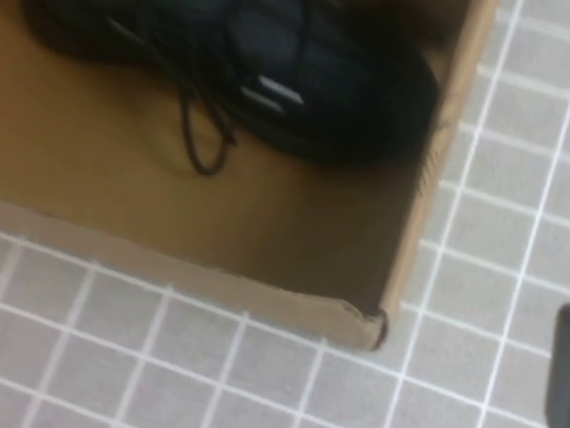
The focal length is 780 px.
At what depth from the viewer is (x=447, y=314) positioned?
45.3cm

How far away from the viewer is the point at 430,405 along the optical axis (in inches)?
17.32

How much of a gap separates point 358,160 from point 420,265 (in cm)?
7.3

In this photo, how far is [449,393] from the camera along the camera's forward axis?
441mm

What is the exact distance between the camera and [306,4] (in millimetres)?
445

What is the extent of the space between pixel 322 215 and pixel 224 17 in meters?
0.128

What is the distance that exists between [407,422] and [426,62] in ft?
0.689

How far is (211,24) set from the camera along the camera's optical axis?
0.428 meters

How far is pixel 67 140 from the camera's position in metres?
0.494

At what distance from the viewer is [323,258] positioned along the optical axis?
0.464 m

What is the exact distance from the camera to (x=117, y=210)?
480mm

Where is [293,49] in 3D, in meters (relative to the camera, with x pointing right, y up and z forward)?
(0.005, 0.092, 0.438)

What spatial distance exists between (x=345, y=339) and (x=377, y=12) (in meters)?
0.215

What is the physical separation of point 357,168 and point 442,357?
0.403ft

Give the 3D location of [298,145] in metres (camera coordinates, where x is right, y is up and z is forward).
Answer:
(0.008, 0.040, 0.465)

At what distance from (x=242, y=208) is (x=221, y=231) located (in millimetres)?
18

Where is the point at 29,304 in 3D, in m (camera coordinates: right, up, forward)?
(-0.151, -0.053, 0.471)

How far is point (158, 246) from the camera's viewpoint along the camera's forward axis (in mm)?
472
